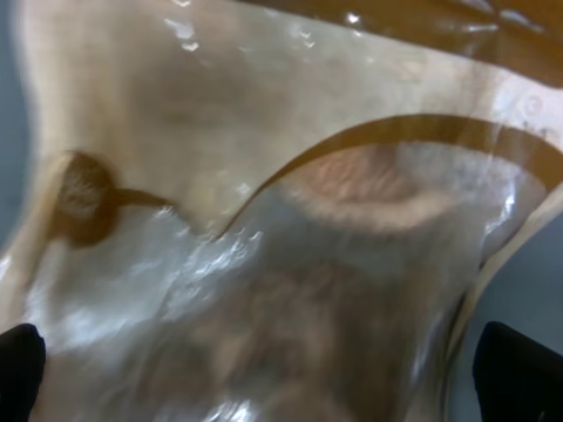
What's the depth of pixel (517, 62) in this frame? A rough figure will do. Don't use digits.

Eleven centimetres.

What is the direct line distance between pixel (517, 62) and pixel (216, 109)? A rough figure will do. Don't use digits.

Nine centimetres.

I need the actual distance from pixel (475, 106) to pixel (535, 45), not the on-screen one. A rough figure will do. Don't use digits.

Two centimetres.

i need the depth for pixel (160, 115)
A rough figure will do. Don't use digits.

Twelve centimetres.

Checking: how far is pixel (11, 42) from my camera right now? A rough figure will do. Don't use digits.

Eleven centimetres.

